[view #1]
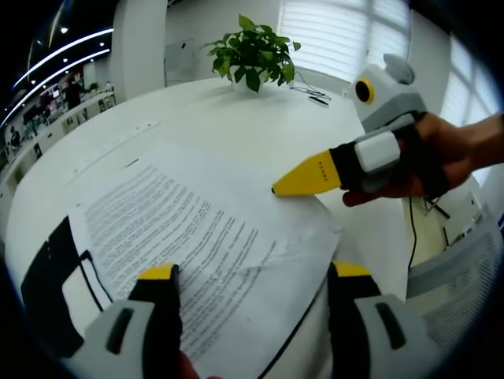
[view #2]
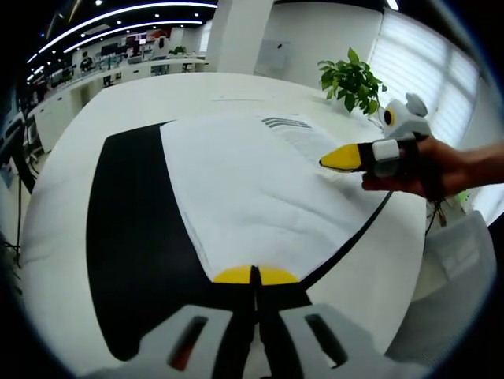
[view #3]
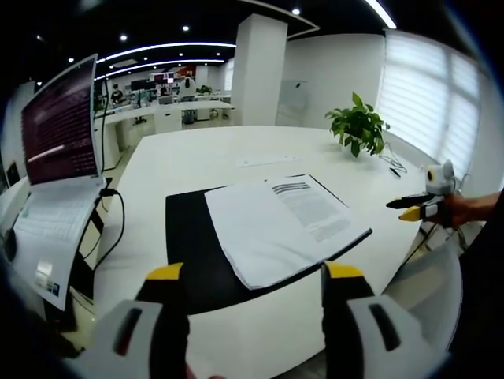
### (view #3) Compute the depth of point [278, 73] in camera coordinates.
2506 mm.

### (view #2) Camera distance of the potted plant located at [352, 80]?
589 mm.

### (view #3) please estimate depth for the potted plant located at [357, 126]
756 mm.

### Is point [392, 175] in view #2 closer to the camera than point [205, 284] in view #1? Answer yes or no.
No.

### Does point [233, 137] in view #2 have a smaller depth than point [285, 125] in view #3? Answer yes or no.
Yes.

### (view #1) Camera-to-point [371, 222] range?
190 mm.

